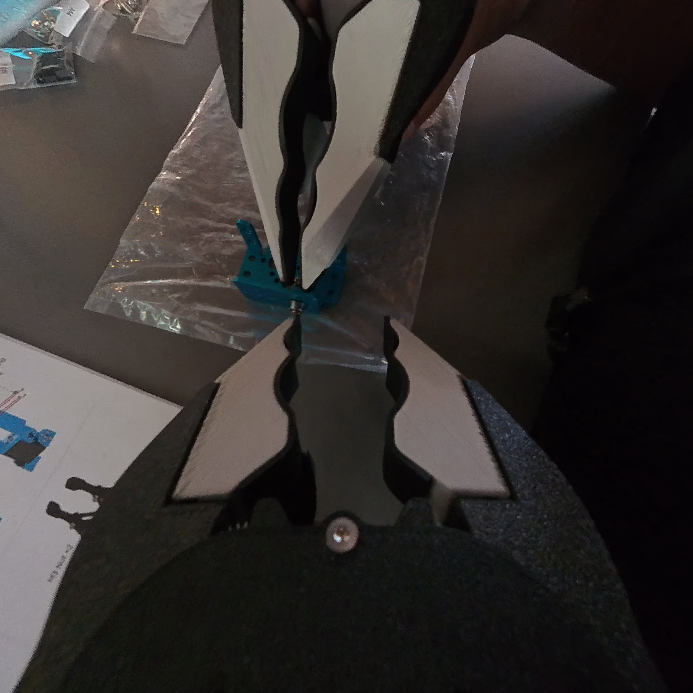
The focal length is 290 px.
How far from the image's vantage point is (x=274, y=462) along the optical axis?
0.222 ft

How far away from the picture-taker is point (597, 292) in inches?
6.19

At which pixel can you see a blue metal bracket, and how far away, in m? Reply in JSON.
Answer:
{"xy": [255, 268], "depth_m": 0.153}

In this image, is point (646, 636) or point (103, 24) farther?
point (103, 24)

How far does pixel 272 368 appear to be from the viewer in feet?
0.319

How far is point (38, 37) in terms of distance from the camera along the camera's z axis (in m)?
0.209

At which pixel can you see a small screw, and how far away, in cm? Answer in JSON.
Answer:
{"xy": [298, 304], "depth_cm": 15.5}

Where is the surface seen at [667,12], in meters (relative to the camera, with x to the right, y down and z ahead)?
(0.182, -0.189, 0.165)

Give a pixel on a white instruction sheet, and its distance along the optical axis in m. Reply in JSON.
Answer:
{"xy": [56, 412], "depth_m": 0.144}

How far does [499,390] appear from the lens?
157 millimetres

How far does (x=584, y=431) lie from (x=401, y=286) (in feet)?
0.365

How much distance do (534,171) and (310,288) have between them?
0.180m

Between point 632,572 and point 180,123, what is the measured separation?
1.047ft

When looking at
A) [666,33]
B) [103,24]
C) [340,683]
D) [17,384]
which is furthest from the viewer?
[103,24]

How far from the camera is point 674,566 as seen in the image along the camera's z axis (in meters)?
0.085

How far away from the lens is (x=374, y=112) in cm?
10.0

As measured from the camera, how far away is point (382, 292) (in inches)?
6.66

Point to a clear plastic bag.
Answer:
(180,232)

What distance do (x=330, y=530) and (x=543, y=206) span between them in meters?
0.227

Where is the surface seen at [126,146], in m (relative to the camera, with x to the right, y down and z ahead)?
(-0.142, -0.130, 0.188)

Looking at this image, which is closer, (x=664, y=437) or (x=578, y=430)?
(x=664, y=437)
